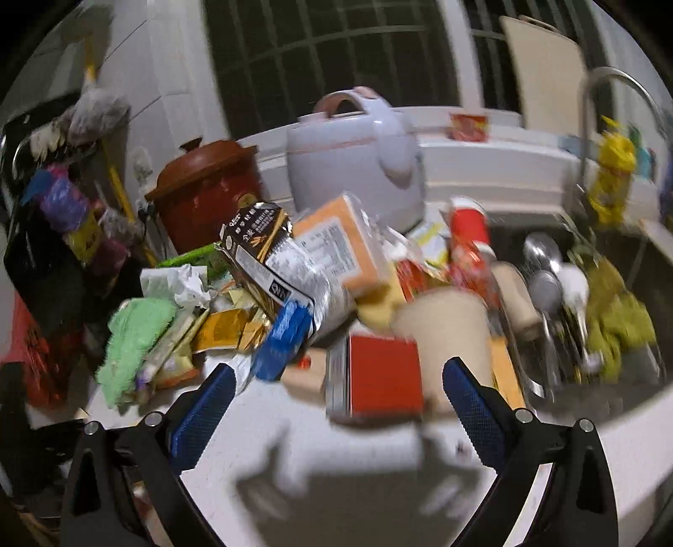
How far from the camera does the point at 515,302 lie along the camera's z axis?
10.46 inches

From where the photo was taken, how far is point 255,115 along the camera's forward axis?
0.671 m

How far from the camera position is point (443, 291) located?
0.187 m

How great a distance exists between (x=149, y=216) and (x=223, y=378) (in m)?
0.730

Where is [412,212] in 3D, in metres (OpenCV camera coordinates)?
(0.104, -0.112, 0.345)

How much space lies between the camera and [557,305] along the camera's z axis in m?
0.291

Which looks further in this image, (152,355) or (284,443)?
(152,355)

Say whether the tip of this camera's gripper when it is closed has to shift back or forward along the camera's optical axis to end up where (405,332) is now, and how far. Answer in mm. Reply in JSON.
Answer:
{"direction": "forward", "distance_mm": 56}

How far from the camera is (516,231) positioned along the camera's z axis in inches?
15.20

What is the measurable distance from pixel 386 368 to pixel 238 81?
3.048ft

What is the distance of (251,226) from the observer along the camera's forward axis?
0.236 m

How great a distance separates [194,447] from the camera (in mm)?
66

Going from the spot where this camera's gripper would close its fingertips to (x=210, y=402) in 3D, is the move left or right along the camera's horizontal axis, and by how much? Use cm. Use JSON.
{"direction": "left", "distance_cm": 4.9}

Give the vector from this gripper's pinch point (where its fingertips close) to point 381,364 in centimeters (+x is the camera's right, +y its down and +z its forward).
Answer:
(2.5, 0.8, 2.3)

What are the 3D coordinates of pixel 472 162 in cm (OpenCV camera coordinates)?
(27.4, -26.6, 43.3)

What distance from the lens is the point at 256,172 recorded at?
41.6 centimetres

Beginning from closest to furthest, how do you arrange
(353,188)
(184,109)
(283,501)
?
(283,501) → (353,188) → (184,109)

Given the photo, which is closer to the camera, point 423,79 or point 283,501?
point 283,501

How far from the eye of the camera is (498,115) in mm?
463

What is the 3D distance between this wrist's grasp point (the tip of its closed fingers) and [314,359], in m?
0.076

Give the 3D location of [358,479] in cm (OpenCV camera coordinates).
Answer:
(1.4, 13.4, 14.9)

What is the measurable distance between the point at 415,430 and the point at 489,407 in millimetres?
121

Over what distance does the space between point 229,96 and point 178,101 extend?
236 mm

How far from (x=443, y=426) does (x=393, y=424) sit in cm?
3.9

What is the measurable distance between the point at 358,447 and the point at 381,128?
0.327 m

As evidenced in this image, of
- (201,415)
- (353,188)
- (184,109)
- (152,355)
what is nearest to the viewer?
(201,415)
